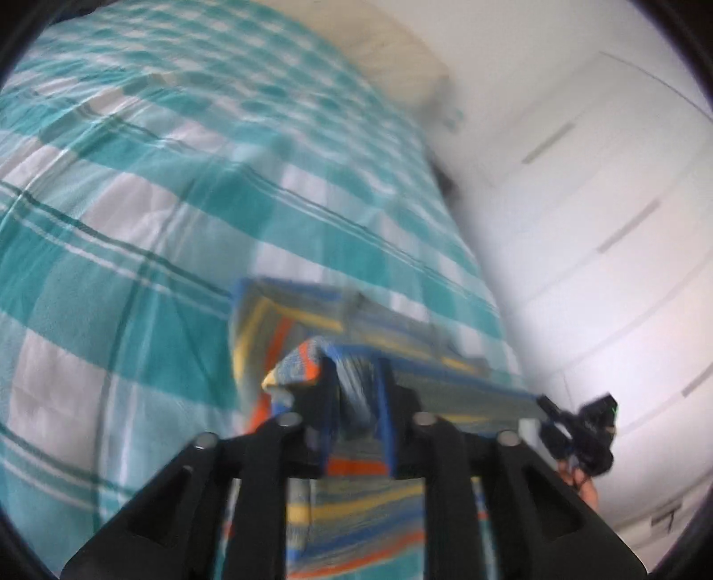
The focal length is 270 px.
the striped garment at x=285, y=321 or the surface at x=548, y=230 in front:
the striped garment at x=285, y=321
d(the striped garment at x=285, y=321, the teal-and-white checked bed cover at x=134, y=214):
17 centimetres
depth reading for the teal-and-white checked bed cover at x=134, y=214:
17 centimetres
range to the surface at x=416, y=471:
6 centimetres
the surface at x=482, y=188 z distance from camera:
157 centimetres
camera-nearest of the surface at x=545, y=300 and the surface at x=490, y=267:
the surface at x=545, y=300
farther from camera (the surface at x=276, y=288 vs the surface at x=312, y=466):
the surface at x=276, y=288
